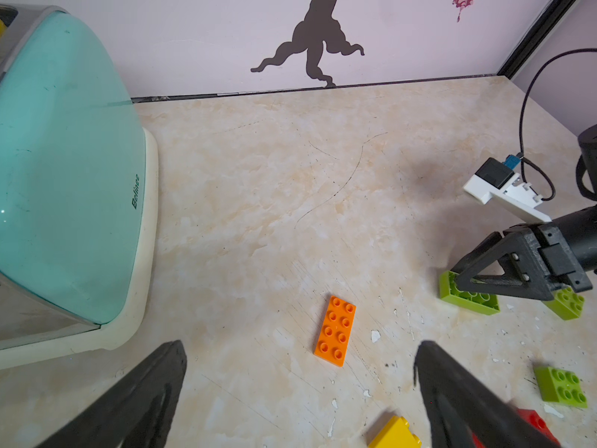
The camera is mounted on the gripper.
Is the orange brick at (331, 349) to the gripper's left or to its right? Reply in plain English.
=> The orange brick at (331, 349) lies to the gripper's right.
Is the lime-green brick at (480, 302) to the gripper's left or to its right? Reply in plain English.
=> The lime-green brick at (480, 302) lies to the gripper's right.
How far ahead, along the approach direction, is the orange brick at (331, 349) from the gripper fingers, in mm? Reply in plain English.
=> Only counting the approach direction, the orange brick at (331, 349) is forward of the fingertip plane by 116 mm.
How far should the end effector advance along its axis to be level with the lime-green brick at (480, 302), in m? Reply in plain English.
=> For the fingertips to be even with the lime-green brick at (480, 302), the arm must advance 0.172 m.
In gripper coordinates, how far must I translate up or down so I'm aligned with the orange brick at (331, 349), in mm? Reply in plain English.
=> The up/down move of the end effector in its own frame that lines it up with the orange brick at (331, 349) is 154 mm down.
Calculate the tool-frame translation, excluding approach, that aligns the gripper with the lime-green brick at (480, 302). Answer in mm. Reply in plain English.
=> To line the gripper up with the lime-green brick at (480, 302) in its own frame, it should move 233 mm right and 148 mm down.
